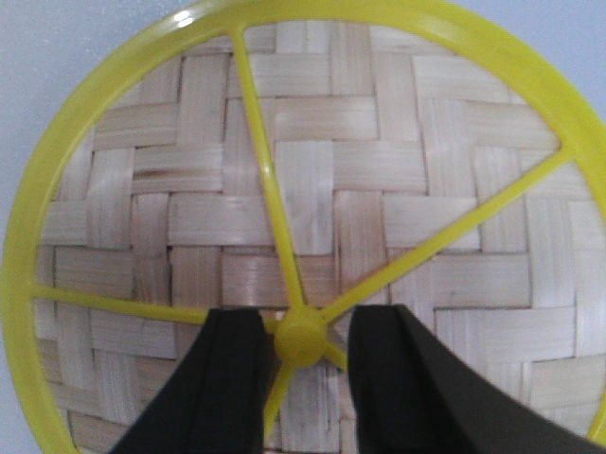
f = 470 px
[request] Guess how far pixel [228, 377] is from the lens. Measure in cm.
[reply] 8.7 cm
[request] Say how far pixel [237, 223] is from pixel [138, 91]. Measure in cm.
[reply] 5.8 cm
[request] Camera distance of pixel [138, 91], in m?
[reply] 0.155 m
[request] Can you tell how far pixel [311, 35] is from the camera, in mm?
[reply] 150 mm
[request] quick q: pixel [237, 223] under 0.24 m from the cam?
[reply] Yep
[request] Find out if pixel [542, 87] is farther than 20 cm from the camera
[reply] Nope
